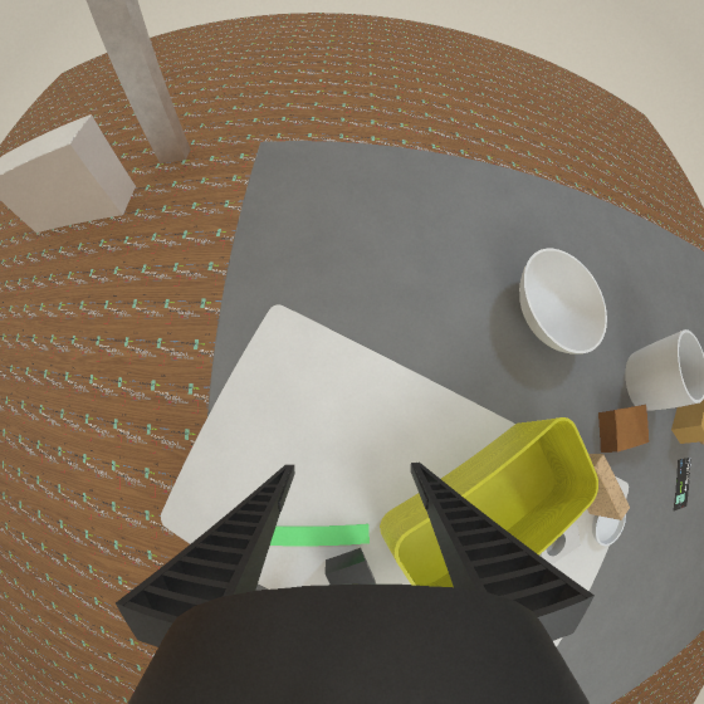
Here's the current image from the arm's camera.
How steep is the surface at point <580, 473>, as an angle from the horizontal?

90 deg

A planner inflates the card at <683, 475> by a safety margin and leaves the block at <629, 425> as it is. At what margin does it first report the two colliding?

150mm

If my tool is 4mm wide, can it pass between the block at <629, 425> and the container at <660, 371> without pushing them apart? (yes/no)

yes

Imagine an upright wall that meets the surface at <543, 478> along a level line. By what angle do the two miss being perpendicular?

0 deg

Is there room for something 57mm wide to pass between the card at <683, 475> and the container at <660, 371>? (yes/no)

yes

